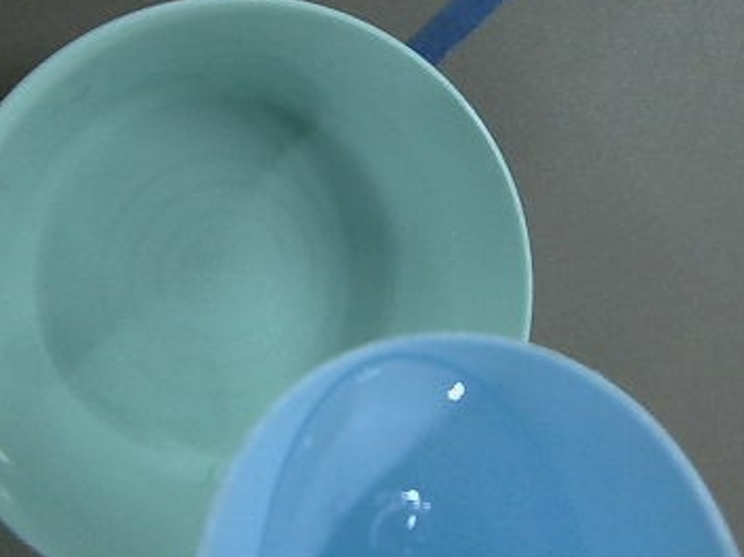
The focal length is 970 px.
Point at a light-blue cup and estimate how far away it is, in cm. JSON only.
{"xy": [486, 480], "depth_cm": 16.6}
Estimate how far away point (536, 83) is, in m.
0.258
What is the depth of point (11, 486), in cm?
18.1
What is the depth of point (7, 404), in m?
0.198
